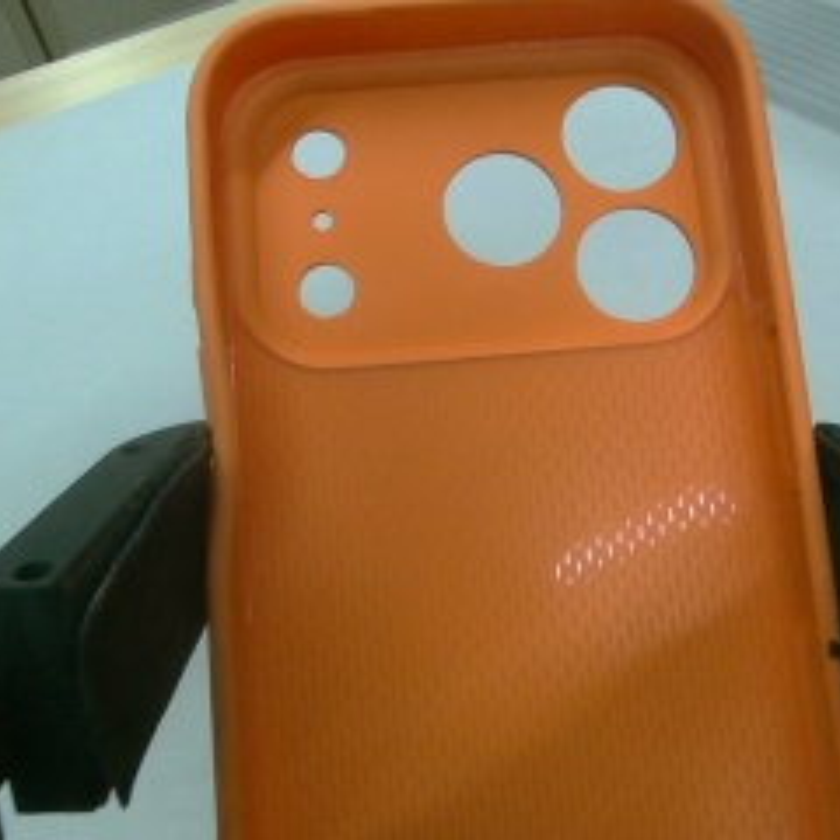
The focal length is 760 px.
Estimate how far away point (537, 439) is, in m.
0.09
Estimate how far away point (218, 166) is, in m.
0.09
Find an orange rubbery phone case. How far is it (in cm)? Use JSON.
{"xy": [523, 600], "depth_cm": 8.7}
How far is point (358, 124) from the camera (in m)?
0.10
